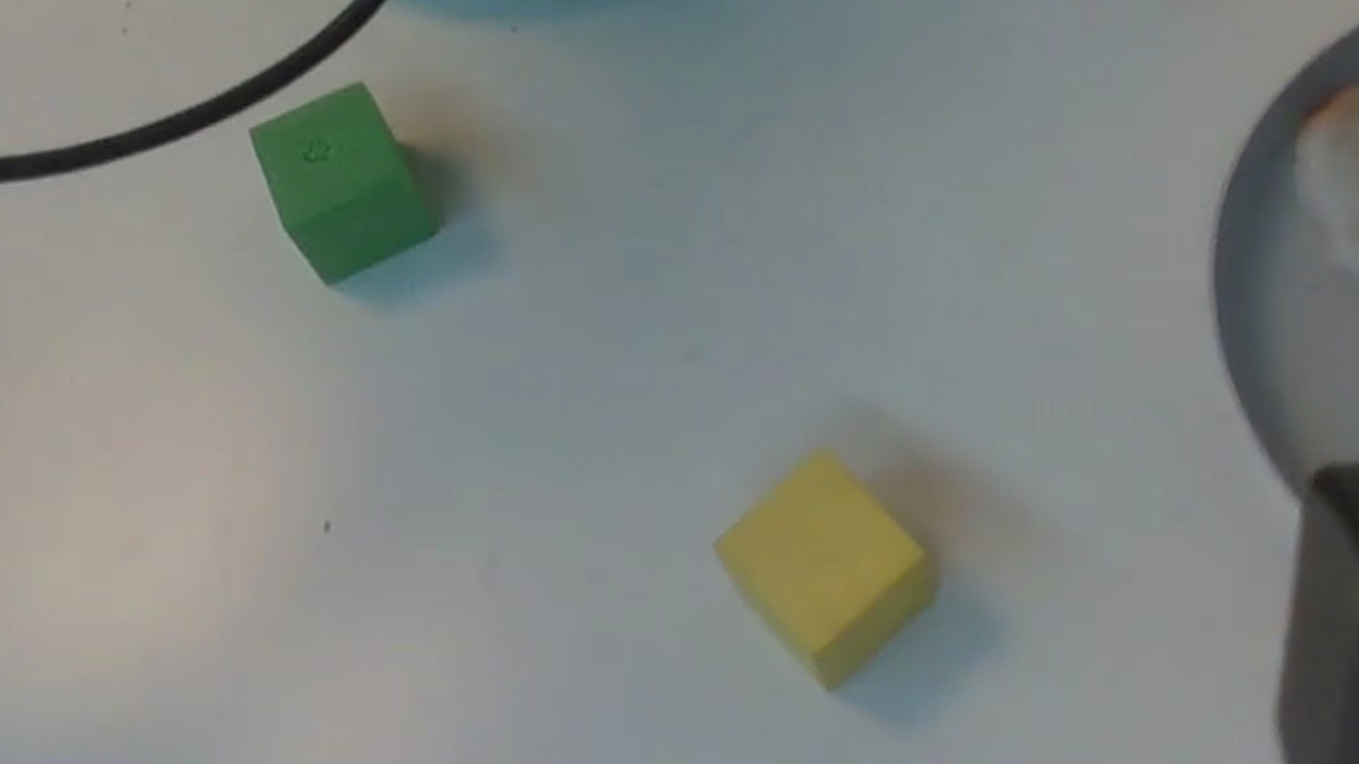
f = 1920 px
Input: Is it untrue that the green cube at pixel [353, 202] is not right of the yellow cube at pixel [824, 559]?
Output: no
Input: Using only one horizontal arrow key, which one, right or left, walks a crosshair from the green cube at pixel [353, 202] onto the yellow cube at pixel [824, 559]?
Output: right
